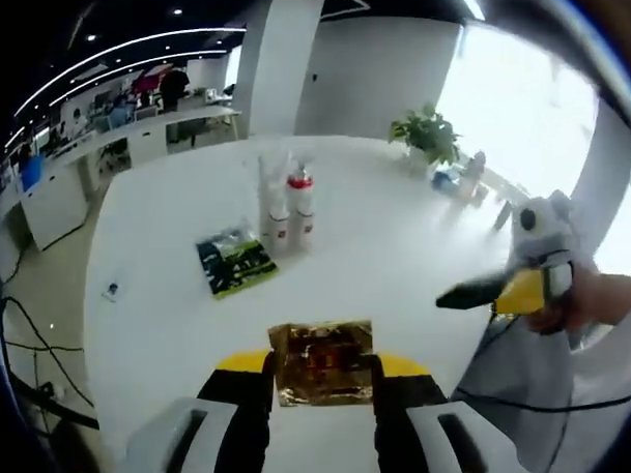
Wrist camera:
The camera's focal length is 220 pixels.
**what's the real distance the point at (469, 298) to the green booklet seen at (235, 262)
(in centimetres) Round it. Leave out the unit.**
35

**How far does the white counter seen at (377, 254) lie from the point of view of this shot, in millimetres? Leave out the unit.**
446

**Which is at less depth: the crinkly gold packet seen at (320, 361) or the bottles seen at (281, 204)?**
crinkly gold packet

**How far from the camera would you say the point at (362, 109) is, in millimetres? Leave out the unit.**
2495

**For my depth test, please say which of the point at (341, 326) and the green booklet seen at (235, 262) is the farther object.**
green booklet seen at (235, 262)

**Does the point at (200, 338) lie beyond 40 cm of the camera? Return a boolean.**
false

